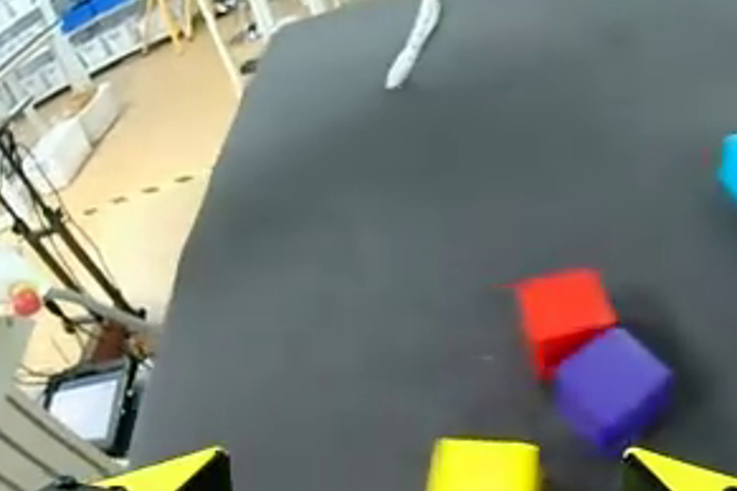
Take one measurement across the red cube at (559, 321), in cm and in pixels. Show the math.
Actual size ≈ 3.4 cm
Edge pixels: (526, 331), (611, 308)
Size in the image = √((611 − 526)² + (331 − 308)²) = 88 px
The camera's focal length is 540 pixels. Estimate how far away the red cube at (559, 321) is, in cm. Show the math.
Distance = focal length × actual size / size in the image = 540 × 3.4 / 88 = 20.9 cm
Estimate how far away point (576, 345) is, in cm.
19.7
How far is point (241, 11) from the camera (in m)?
3.42
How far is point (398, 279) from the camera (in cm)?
27.2
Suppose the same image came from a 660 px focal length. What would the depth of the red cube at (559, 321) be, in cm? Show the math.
Distance = focal length × actual size / size in the image = 660 × 3.4 / 88 = 25.5 cm
